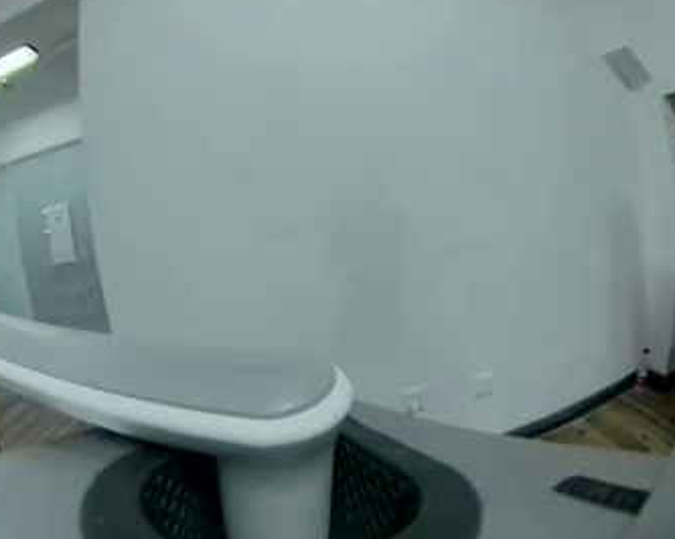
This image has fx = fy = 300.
Is pixel (187,181) less than 63 inches away from where the picture was taken?
A) Yes
B) No
Answer: A
Which of these is closer to the viewer: pixel (144,39) or pixel (25,229)?
A) pixel (144,39)
B) pixel (25,229)
Answer: A
Of pixel (493,424) and pixel (264,21), which has the smaller depth?
A) pixel (264,21)
B) pixel (493,424)
Answer: A
Please compute the straight-line distance between pixel (493,424) and pixel (100,130).
A) 72.7 inches
B) 107.3 inches
C) 49.2 inches
D) 33.3 inches
Answer: A
Give the depth of pixel (444,278) relative to the camera.
A) 25.3 inches
B) 40.8 inches
Answer: B
What is the Euclidean distance between pixel (144,39) and pixel (264,21)?
A) 71.4 inches
B) 16.7 inches
C) 34.6 inches
Answer: B
How far is pixel (100,130) from where the picture was taken?
A) 30.1 inches
B) 89.6 inches
C) 52.0 inches
Answer: A
